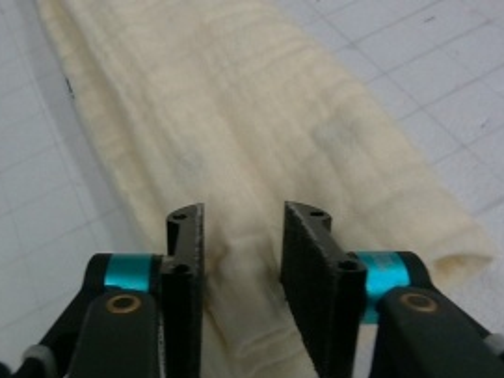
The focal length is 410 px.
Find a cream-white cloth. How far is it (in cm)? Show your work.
Position in the image: (233, 125)
Edge pixels: (131, 210), (378, 106)
Span in the image = sqrt((378 - 131)^2 + (210 - 106)^2) = 268 px
Physical span: about 9.1 cm
Depth = focal length * physical span / span in the image = 410 * 9.1 / 268 = 13.9 cm
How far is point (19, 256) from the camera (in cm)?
13.3
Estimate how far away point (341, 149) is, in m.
0.13
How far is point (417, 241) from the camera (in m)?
0.10
